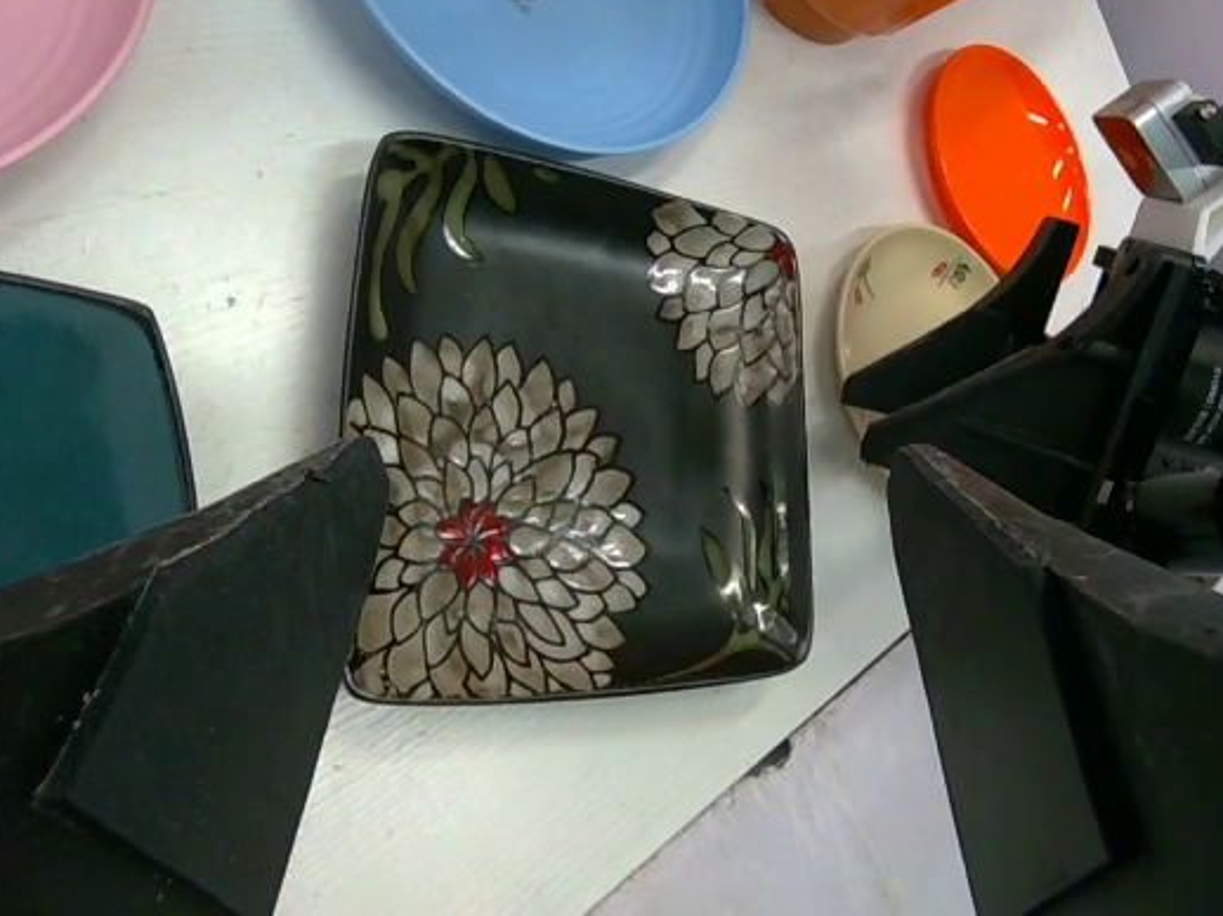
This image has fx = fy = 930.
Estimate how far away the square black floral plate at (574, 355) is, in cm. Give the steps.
Real size ~ 19.2 cm
Edge pixels: (575, 169), (580, 693)
Size in pixels = sqrt((580 - 575)**2 + (693 - 169)**2) = 524 px
Depth = focal length * real size / size in pixels = 930 * 19.2 / 524 = 34.1 cm
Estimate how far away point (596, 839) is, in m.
0.337
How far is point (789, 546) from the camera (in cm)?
38.3
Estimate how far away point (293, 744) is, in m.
0.117
